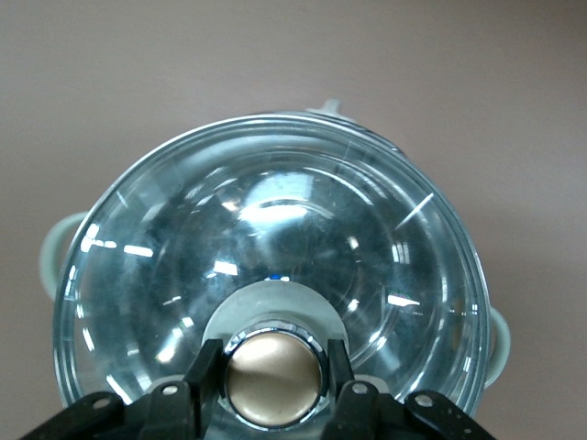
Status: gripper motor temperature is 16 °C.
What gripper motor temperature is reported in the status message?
16 °C
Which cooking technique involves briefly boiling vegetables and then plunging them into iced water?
Blanching
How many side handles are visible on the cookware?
Two side handles
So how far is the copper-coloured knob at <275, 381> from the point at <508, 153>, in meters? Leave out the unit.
0.322
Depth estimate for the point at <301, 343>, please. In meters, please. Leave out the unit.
0.142
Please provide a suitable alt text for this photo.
A gripper is positioned at the knob of a clear, round lid on a piece of cookware, seen from above.
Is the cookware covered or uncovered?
The cookware is covered by its lid.
